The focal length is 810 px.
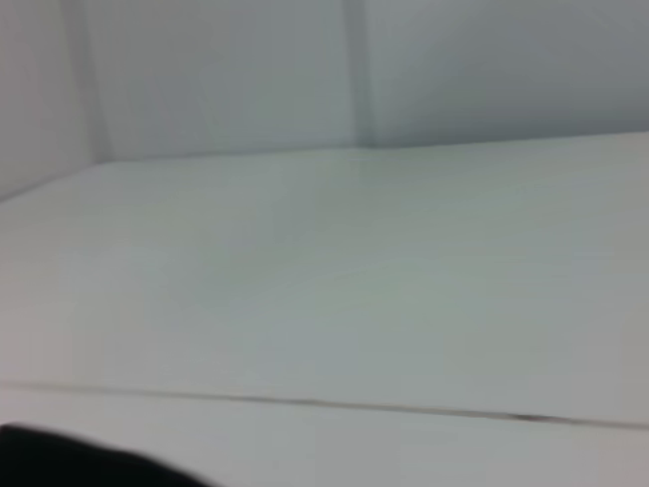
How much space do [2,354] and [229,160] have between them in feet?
1.851

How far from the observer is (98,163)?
1148 mm

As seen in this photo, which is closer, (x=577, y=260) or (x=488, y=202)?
(x=577, y=260)

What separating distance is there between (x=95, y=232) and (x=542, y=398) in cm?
56.6

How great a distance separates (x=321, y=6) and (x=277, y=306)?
0.500m

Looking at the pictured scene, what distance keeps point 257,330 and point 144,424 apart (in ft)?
0.382

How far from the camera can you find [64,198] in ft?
3.316

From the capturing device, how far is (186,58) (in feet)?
3.387

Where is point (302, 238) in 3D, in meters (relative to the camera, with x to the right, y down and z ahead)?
(-0.019, -0.005, 0.691)

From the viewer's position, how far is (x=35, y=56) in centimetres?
103.5

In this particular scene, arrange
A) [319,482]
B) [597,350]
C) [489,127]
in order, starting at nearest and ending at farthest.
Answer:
[319,482] → [597,350] → [489,127]

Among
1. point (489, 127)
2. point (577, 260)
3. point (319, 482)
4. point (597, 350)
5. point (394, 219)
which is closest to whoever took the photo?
point (319, 482)

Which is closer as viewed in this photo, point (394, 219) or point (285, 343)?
point (285, 343)

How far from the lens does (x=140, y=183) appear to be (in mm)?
1028

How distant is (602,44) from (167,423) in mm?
629

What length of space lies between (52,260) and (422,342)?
0.424 m

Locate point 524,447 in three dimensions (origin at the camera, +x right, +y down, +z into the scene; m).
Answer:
(0.084, 0.086, 0.344)

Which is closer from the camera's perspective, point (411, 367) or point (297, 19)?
point (411, 367)

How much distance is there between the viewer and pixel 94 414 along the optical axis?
0.436m

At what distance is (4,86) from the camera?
1.004 m

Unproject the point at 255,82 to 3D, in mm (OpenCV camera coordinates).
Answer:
(-86, -202, 1005)

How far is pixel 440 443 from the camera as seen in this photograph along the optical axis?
356 millimetres

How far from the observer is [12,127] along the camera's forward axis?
1022 mm
